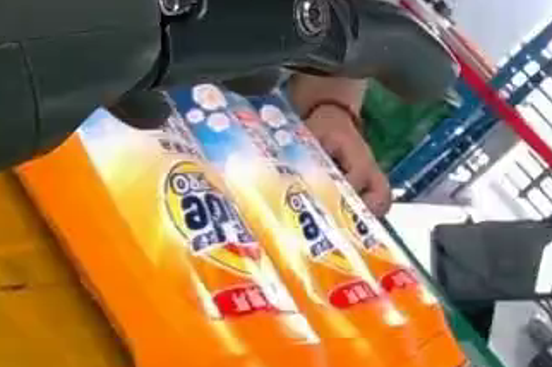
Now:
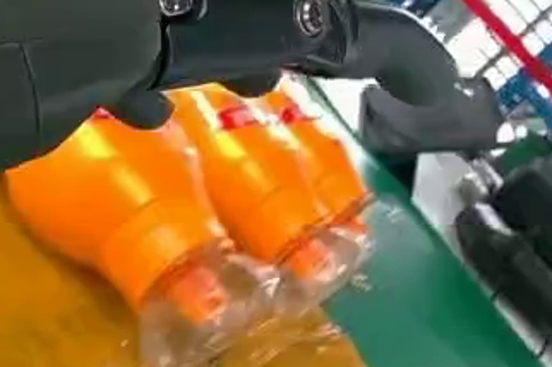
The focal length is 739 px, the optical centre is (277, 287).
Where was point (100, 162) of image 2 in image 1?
[232, 358]
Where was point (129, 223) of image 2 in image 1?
out of view
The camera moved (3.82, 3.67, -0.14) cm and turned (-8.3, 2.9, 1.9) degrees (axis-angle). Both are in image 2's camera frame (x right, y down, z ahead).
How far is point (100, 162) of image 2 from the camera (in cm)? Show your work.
Match in image 1: (232, 358)
Lens distortion: small
With the camera's turn undone = (232, 358) rotated by (8.3, -2.9, -1.9) degrees = (195, 253)
Parallax in x = 195 - 100 = 95 px
Pixels from centre = 195 - 277 = -82 px
Depth = (focal length · move right - pixels from centre · move ahead) / parallax = (739 · 3.82 - (-82) · (-0.14)) / 95 = (2822.98 - 11.48) / 95 = 2811.5 / 95 = 29.6 cm
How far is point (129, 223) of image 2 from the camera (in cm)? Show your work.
Match in image 1: out of view, so can't triangulate
Estimated depth ≈ 28.9 cm
